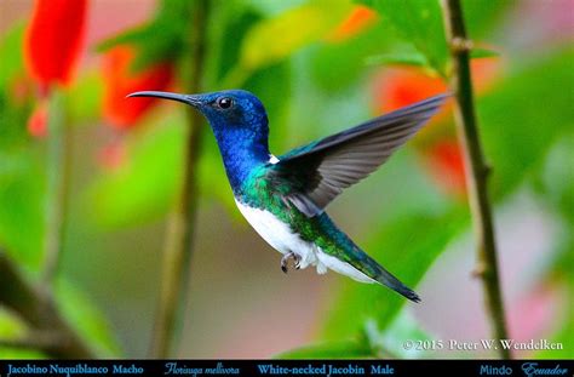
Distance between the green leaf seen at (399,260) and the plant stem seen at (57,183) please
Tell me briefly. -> It's about 20.5 cm.
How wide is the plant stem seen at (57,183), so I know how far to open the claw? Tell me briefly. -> About 0.8 cm.
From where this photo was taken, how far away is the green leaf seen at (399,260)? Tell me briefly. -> Roughly 51.8 cm.
